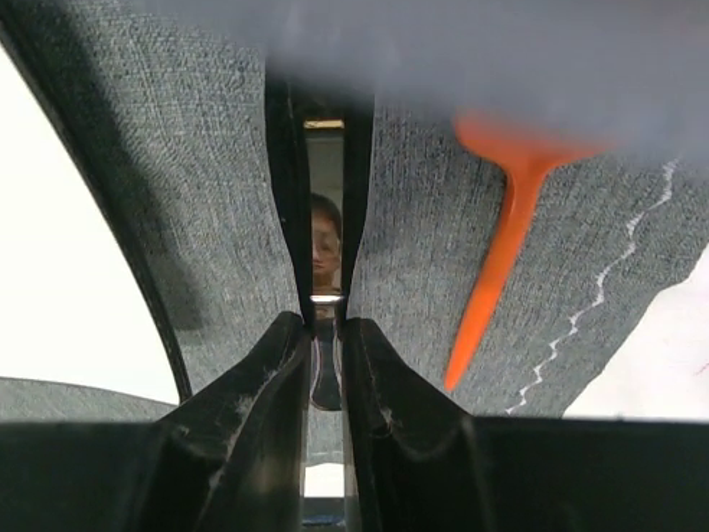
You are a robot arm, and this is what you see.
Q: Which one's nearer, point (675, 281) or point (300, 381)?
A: point (300, 381)
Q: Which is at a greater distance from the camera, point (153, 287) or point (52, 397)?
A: point (52, 397)
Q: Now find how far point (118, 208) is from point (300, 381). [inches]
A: 2.9
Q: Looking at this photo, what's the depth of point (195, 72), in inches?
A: 4.4
